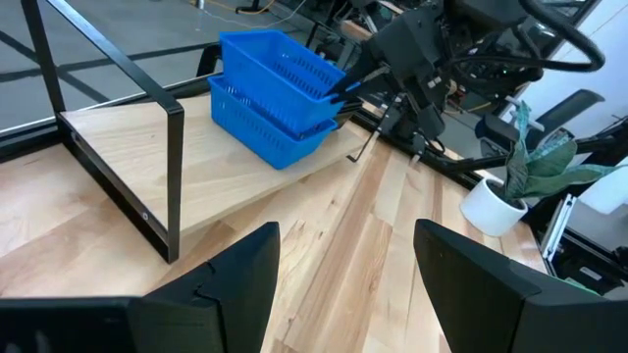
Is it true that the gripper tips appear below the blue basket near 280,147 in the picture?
Yes
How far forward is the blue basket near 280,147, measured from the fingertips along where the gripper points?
Around 0.282 m
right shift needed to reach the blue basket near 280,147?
No
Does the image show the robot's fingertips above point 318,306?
Yes
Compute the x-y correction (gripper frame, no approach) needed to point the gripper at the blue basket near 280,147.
0.056 m to the left; 0.040 m down
